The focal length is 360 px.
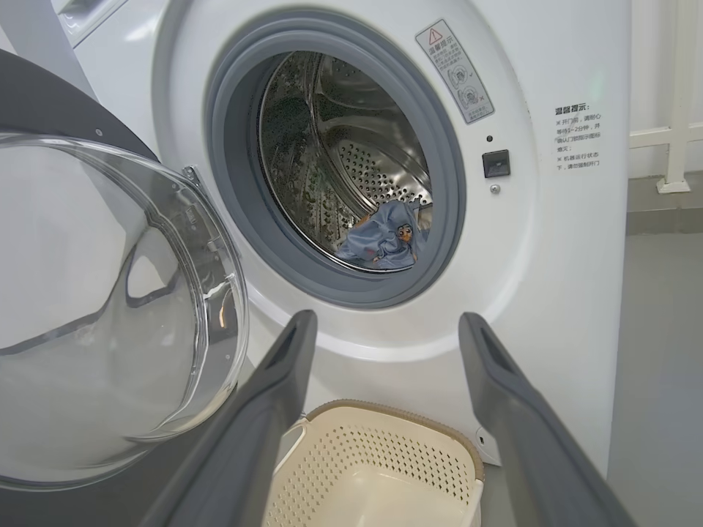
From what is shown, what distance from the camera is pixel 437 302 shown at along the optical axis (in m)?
0.402

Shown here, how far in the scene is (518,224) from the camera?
30.8 centimetres

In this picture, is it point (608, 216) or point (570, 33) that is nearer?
point (570, 33)

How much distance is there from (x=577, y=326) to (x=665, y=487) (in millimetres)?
291

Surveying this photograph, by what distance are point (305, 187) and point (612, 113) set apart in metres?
0.535

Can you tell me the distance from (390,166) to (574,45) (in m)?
0.474

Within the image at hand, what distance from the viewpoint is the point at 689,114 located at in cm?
73.9

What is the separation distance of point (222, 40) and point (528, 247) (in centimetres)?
35.4

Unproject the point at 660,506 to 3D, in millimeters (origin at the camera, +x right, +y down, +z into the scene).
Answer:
(363, 288, 380)

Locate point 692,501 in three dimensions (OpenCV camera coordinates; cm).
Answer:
(39.7, 27.9, 37.0)

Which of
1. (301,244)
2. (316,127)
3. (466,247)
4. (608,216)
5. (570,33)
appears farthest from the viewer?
(316,127)

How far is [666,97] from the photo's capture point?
775 mm

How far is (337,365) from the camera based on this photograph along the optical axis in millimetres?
528

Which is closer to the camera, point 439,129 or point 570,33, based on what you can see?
point 570,33

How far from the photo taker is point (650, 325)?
615 millimetres

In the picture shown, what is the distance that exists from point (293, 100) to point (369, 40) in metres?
0.357

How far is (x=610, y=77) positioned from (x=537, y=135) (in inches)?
2.14

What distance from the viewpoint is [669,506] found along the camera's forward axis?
1.232 feet

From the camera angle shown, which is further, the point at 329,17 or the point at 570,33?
the point at 329,17

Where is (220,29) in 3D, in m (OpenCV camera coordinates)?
(-0.126, -0.227, 0.351)

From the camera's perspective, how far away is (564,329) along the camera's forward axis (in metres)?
0.319

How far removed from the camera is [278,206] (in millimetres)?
528

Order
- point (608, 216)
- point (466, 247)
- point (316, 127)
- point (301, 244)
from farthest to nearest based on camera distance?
point (316, 127) > point (301, 244) > point (466, 247) > point (608, 216)
